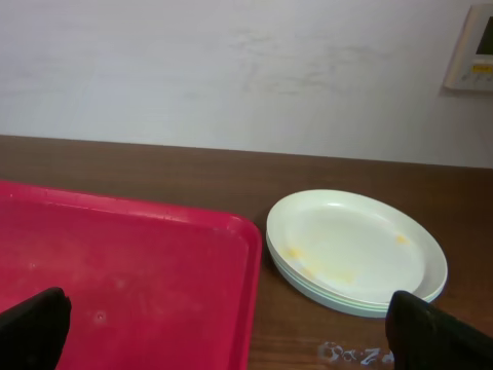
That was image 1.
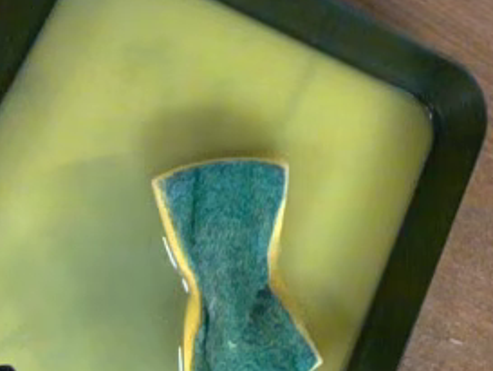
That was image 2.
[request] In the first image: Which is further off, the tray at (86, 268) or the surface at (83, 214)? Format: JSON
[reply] {"result": "surface at (83, 214)"}
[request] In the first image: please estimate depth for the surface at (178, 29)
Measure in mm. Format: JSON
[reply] {"result_mm": 536}
